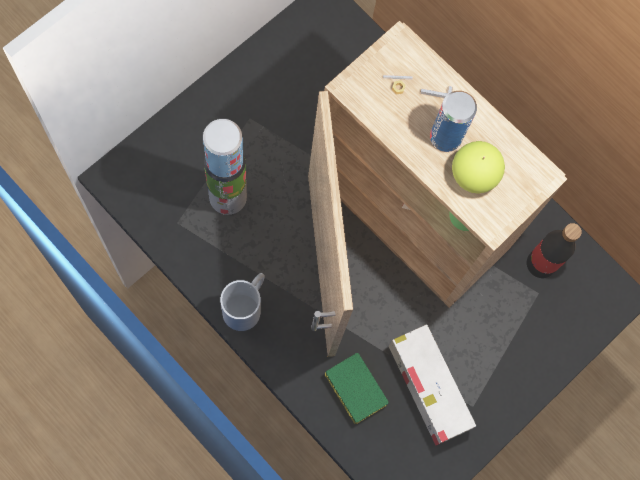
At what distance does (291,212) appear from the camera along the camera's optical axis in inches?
86.93

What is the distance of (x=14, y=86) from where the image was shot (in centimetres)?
325.8

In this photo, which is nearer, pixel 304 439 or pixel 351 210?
pixel 351 210

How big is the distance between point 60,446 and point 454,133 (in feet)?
5.636

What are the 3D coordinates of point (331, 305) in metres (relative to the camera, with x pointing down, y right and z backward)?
(0.114, 0.020, -1.944)

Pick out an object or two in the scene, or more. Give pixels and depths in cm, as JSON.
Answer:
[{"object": "bottle", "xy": [553, 251], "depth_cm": 205.3}, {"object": "sponge", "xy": [356, 388], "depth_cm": 209.0}]

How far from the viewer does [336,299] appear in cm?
183.6

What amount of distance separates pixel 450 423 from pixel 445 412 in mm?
22

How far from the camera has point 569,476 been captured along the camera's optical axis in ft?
9.971

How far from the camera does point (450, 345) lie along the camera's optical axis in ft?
7.063

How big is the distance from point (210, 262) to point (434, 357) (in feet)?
1.544

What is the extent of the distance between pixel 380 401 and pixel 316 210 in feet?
1.236

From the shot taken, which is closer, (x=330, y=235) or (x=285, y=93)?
(x=330, y=235)

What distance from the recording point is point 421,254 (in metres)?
2.184

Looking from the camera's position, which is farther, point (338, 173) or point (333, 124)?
point (338, 173)

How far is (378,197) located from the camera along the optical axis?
2065 millimetres

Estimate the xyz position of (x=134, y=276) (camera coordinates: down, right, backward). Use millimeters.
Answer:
(100, -510, -3069)

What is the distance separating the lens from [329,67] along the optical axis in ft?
7.535
